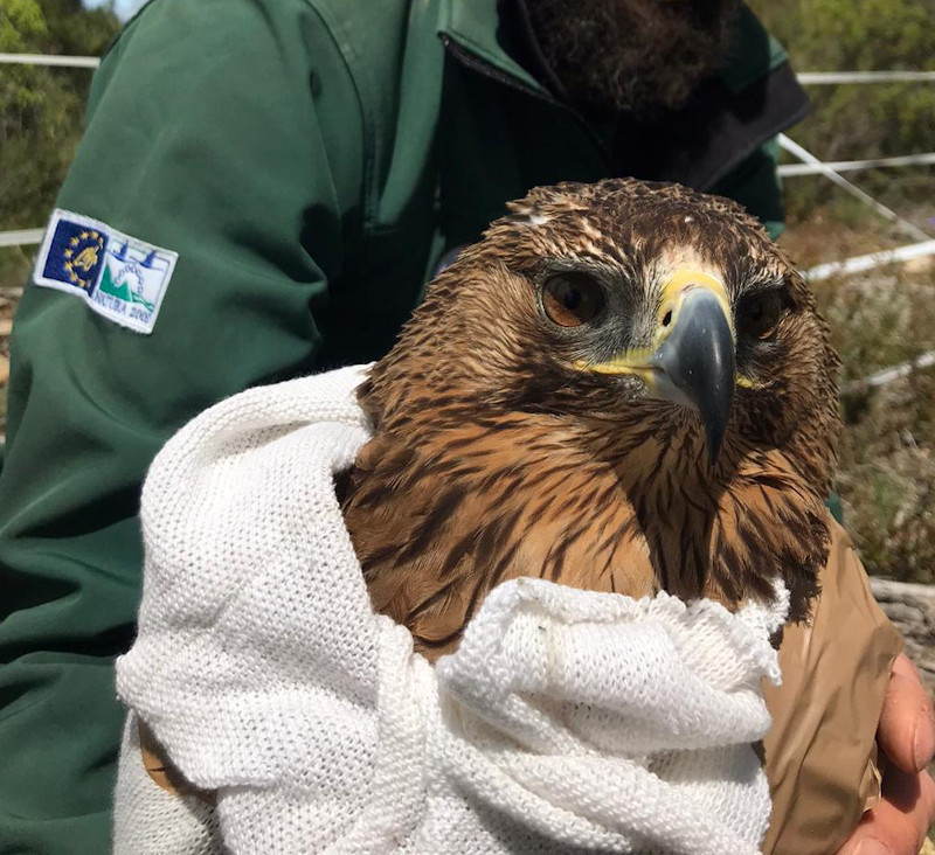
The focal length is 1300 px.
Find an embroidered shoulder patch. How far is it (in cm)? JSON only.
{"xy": [105, 269], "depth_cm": 66.6}
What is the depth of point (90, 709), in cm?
64.0
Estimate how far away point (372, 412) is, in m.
0.652
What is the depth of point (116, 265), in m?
0.664
